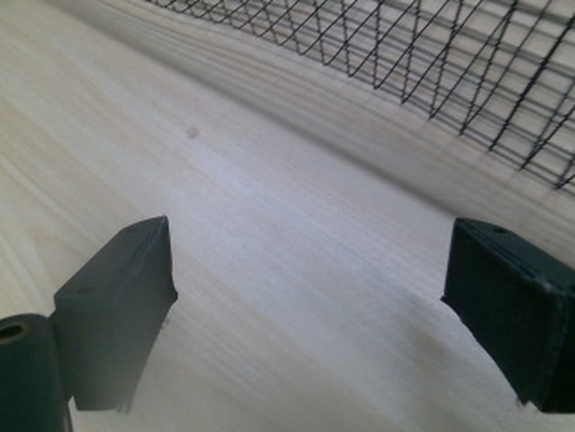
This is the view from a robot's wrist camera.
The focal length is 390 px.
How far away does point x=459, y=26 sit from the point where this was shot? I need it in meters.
0.181

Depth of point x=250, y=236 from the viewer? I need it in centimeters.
15.3

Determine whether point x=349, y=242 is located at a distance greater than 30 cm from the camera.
no

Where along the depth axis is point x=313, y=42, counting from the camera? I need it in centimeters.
19.0

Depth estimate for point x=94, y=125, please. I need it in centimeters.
19.2

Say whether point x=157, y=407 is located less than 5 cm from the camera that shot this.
no

